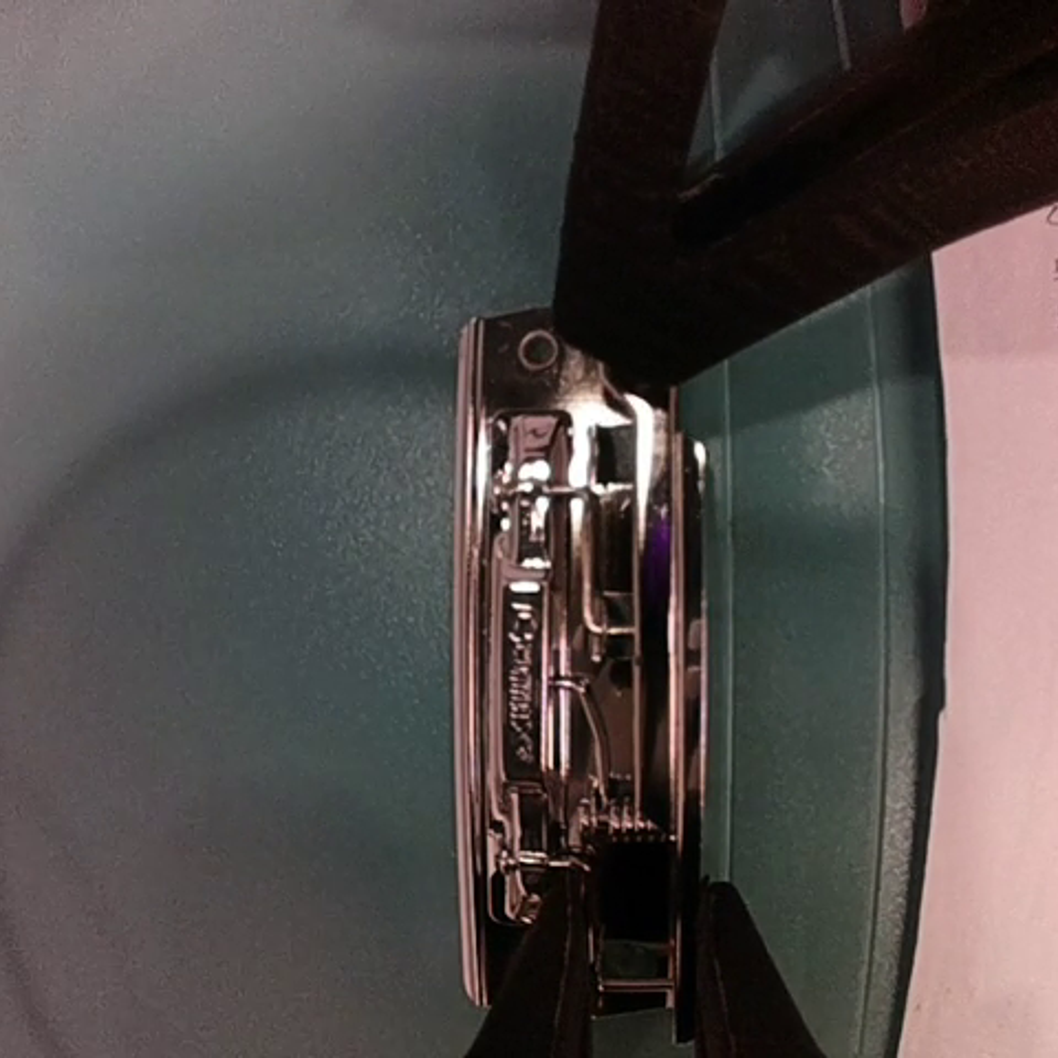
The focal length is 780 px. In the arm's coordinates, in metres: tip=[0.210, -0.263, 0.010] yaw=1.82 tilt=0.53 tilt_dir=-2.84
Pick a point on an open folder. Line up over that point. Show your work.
Open folder: pixel (186, 552)
Spot straight below the gripper: (638, 905)
Error right in the image ~ -0.067 m
Error up in the image ~ 0.049 m
Image right, in the arm's axes = (cos(yaw), sin(yaw)) = (cos(1.82), sin(1.82)) = (-0.247, 0.969)
Image up, in the arm's axes = (-sin(yaw), cos(yaw)) = (-0.969, -0.247)
Move = error right * image right + error up * image up = -0.067 * (-0.247, 0.969) + 0.049 * (-0.969, -0.247) = (-0.031, -0.077) m
Target = tip + move = (0.210, -0.263) + (-0.031, -0.077) = (0.179, -0.340) m
Length of the move = sqrt((-0.031)**2 + (-0.077)**2) = 0.083 m
Already lined up (within 0.02 m)? 0.083 >= 0.02, so no
